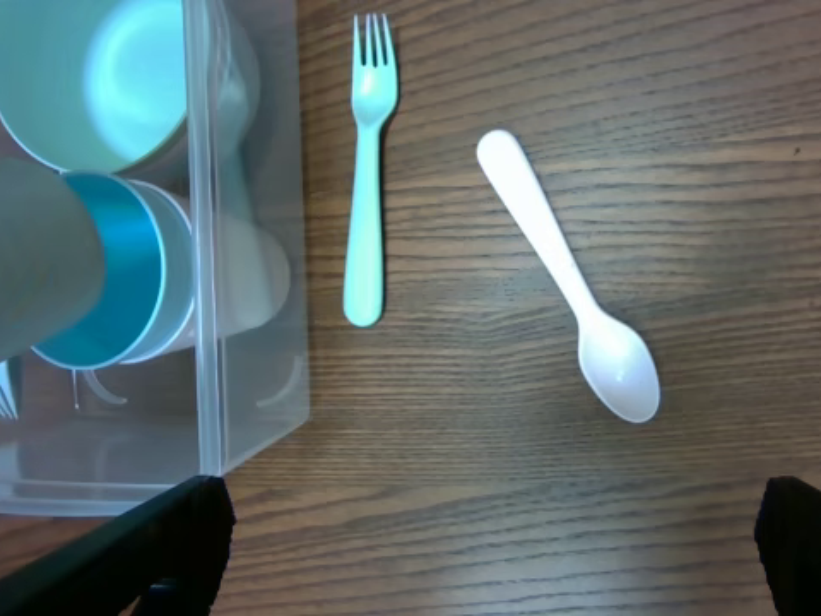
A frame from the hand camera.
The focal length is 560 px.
Where would you grab the container located at (124, 428), its right or left side, to pull it out toward the nearest side edge of the image?
Left
The container located at (124, 428) would end up on which side, right or left, if the picture were turned through 360°?
Left
